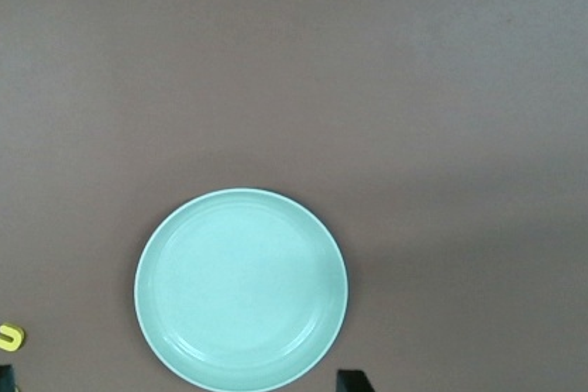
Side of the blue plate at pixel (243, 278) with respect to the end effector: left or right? From the hand's current position, the blue plate at pixel (243, 278) is to the right.
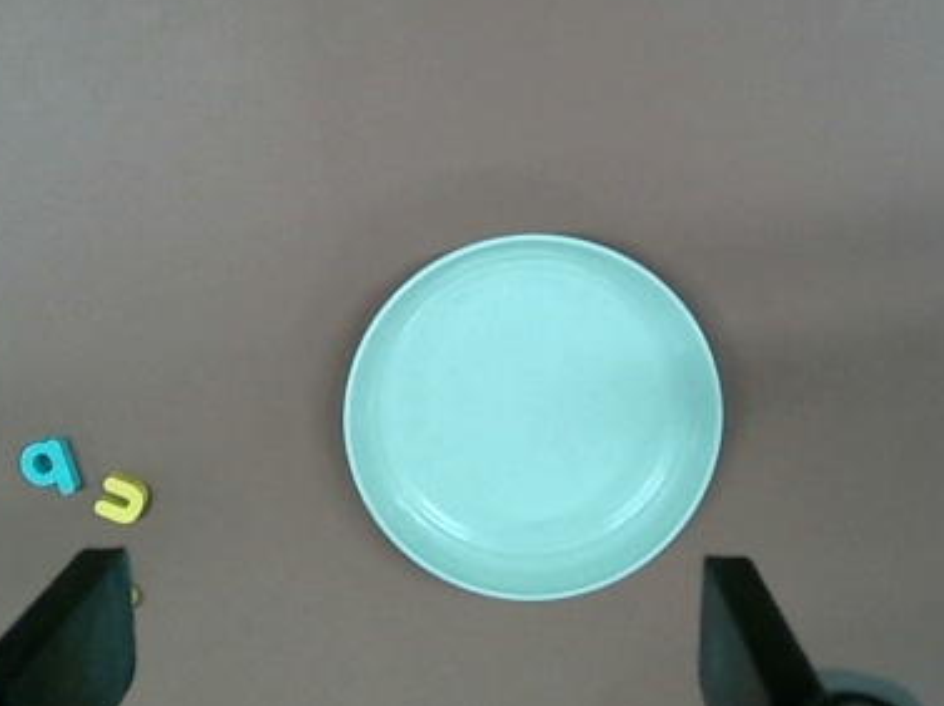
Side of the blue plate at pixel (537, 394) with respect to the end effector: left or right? From the hand's current position, the blue plate at pixel (537, 394) is to the right.
